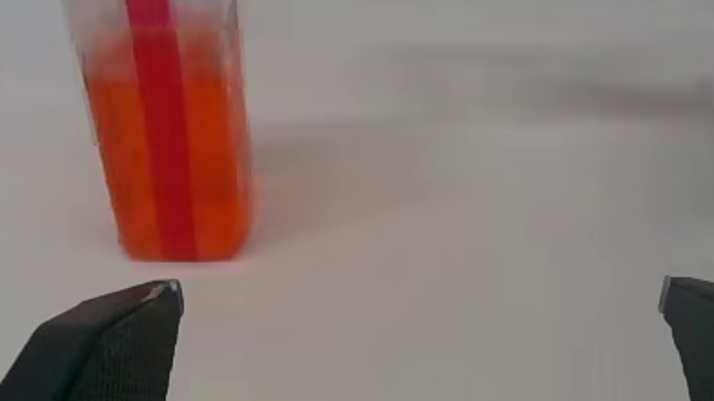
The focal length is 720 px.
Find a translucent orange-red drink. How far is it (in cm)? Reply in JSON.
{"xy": [184, 214], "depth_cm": 22.5}
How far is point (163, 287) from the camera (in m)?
0.097
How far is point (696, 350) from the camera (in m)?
0.094
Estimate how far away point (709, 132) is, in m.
0.298
